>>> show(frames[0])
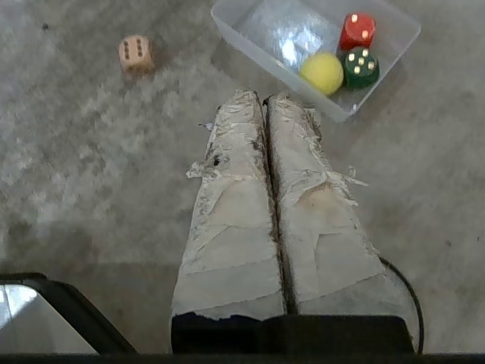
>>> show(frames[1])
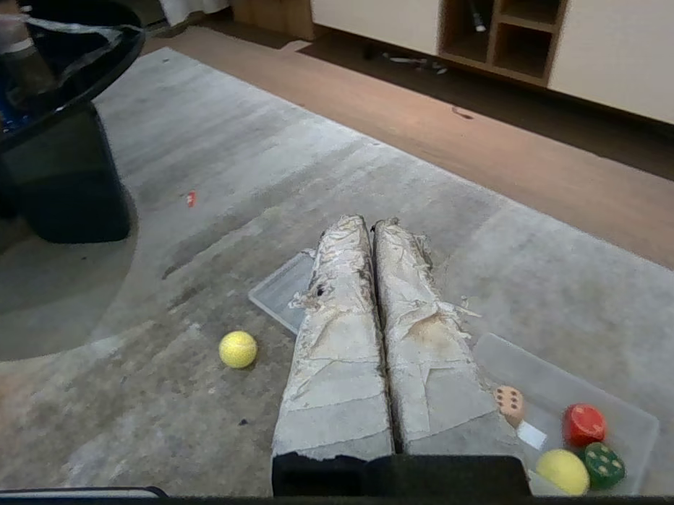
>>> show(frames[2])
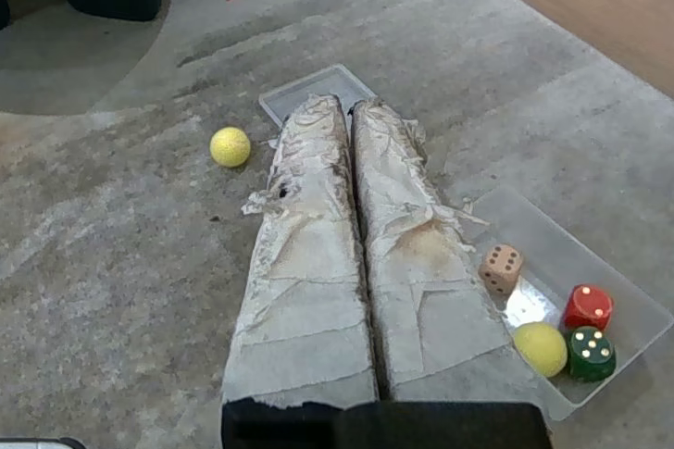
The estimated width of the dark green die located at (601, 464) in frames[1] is 1.9 inches.
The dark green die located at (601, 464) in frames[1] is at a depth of 24.7 inches.
